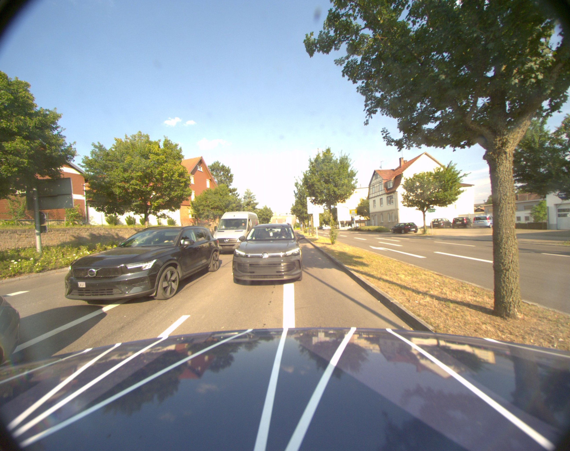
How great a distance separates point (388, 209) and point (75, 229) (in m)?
41.3

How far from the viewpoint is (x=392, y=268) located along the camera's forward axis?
6.61 m

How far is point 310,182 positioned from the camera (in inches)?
480

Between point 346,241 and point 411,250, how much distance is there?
275 inches

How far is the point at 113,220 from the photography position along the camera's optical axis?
73.8 feet

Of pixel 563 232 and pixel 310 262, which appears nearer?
pixel 310 262

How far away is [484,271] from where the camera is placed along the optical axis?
21.1 feet

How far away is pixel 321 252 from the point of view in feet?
36.3

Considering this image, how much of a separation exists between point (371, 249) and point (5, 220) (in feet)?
91.2

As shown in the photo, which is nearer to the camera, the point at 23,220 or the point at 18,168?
the point at 18,168

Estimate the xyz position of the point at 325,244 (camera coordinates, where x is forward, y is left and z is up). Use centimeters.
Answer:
(1485, -290, -126)

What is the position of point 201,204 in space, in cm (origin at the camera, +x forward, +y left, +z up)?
(2425, 1020, 285)

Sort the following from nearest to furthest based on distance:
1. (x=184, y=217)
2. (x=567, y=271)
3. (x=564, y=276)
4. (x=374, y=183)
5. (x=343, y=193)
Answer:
1. (x=564, y=276)
2. (x=567, y=271)
3. (x=343, y=193)
4. (x=184, y=217)
5. (x=374, y=183)

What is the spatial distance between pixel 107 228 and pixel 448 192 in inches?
1340

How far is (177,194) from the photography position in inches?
613

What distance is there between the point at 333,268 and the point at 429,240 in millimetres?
13984

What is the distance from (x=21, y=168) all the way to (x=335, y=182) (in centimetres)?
1277

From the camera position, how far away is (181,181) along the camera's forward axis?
1546 centimetres

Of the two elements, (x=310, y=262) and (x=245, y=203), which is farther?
(x=245, y=203)

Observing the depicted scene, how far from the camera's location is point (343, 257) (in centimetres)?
915

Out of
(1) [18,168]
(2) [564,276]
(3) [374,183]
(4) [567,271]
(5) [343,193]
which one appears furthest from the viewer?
(3) [374,183]

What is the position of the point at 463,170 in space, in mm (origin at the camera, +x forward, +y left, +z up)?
(19582, -17318, 5529)

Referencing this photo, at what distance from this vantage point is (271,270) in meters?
4.62
